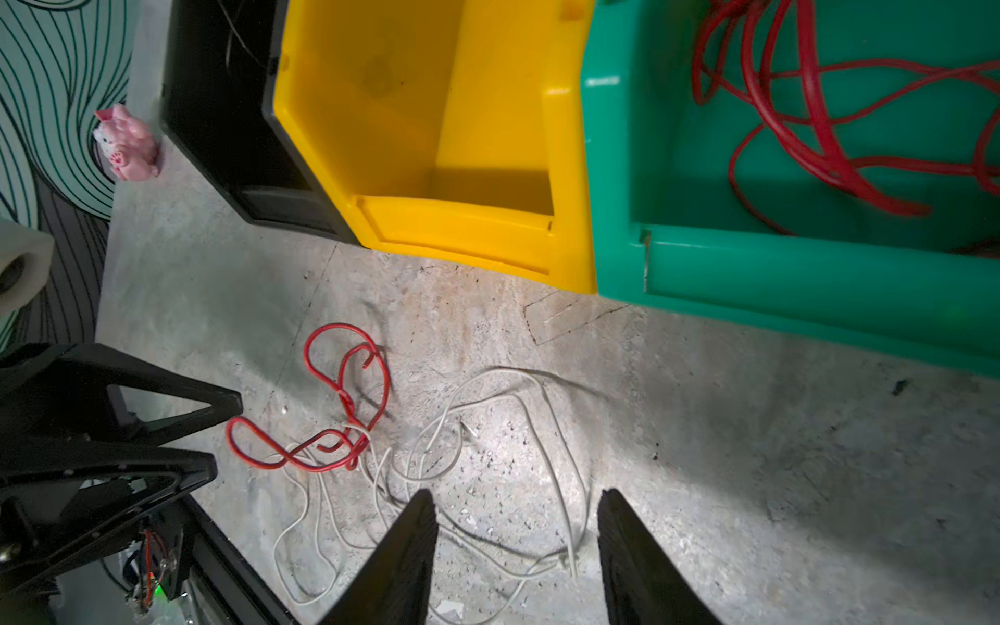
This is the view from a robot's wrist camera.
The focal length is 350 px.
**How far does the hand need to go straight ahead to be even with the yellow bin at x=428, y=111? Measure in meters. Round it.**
Roughly 0.14 m ahead of the tips.

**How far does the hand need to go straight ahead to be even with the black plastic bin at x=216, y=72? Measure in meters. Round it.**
Roughly 0.17 m ahead of the tips.

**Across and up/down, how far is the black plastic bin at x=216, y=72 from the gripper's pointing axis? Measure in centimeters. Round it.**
Move the gripper 17 cm to the left and 11 cm up.

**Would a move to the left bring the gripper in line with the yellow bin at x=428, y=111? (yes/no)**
Yes

